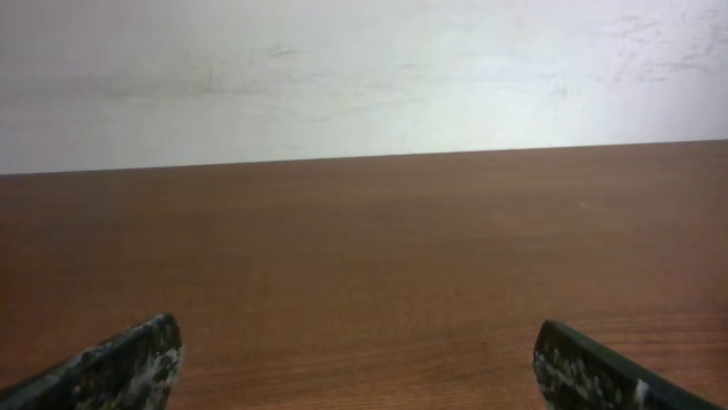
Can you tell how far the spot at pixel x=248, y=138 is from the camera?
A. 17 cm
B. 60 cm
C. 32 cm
B
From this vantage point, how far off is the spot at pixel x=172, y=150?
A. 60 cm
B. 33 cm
A
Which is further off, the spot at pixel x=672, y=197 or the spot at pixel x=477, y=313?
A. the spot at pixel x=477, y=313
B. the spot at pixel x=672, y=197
B
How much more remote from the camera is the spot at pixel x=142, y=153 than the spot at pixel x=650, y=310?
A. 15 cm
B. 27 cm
B
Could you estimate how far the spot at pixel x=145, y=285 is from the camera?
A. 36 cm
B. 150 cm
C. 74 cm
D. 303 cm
A
